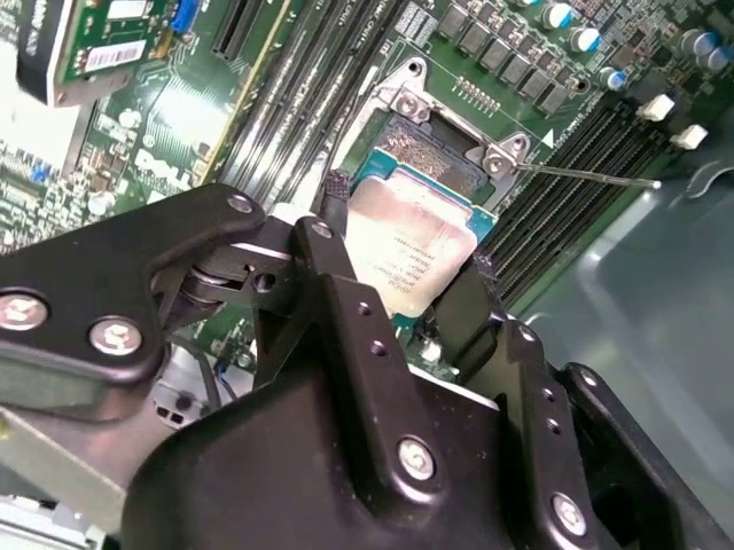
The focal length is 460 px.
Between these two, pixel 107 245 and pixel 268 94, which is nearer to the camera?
pixel 107 245

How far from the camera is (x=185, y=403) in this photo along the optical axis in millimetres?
302

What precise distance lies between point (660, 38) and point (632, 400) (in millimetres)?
140

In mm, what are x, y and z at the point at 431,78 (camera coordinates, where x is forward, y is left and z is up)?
(185, -27, 79)

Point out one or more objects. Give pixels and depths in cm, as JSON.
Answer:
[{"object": "thin lever", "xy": [585, 174], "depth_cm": 20.0}, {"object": "cpu", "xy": [407, 245], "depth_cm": 14.4}]

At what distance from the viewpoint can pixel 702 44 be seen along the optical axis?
0.170 m

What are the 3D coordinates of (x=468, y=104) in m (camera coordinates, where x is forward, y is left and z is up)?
(0.190, -0.043, 0.071)

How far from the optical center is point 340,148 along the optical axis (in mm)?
200

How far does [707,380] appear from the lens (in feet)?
0.475

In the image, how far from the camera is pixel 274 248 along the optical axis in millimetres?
105

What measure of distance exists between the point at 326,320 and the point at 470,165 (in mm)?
143

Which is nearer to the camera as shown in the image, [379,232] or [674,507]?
[674,507]

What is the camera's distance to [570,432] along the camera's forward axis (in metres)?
0.086

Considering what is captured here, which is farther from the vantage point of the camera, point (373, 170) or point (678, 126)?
point (678, 126)

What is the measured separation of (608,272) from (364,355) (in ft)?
0.580

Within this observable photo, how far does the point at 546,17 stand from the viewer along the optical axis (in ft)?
0.554

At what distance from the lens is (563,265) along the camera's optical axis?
227mm

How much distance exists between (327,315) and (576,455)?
0.051 m
